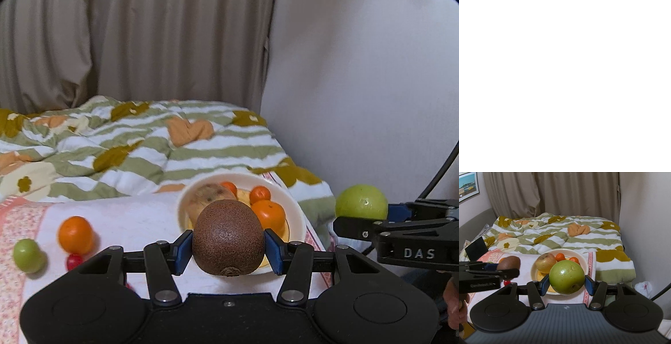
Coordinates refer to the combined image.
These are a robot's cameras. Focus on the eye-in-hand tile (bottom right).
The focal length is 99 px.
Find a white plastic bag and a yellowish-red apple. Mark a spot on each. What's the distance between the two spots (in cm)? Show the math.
White plastic bag: pixel (643, 287), depth: about 47.5 cm
Yellowish-red apple: pixel (546, 262), depth: about 30.8 cm
Offset across the image: about 61.4 cm
Depth offset = 47.5 - 30.8 = 16.7 cm
Straight-line distance = sqrt(offset across the image^2 + depth offset^2) = sqrt(61.4^2 + 16.7^2) = 63.6 cm
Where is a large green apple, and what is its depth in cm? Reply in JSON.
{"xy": [567, 277], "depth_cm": 11.4}
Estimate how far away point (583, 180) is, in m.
1.023
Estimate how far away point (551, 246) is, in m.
0.740
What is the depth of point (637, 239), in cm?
70.2
